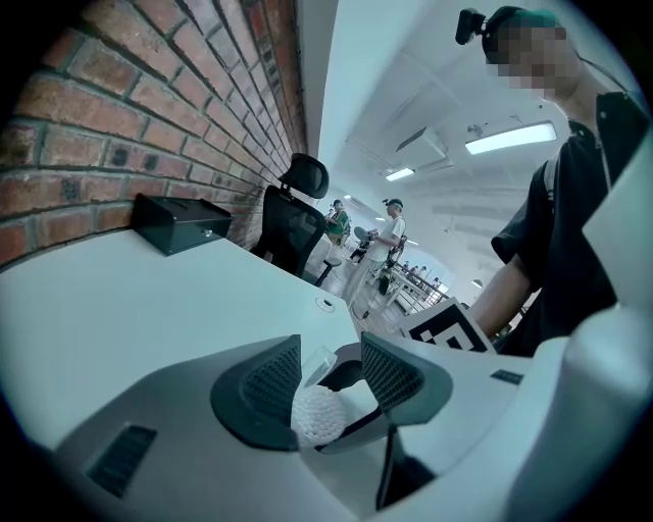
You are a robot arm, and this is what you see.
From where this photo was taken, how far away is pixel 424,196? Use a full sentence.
The distance from the camera to pixel 424,196 comes out to 3.67 m.

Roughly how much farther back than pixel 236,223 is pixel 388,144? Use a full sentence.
Relative to pixel 236,223, pixel 388,144 is further back by 2.00 m.

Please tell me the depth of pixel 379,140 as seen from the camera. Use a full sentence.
The distance from the camera to pixel 379,140 comes out to 2.83 m.

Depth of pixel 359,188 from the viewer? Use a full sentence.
The camera is separated from pixel 359,188 by 4.21 m.

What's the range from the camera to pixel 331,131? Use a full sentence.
The camera sees pixel 331,131 at a depth of 1.03 m.

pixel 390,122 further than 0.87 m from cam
yes

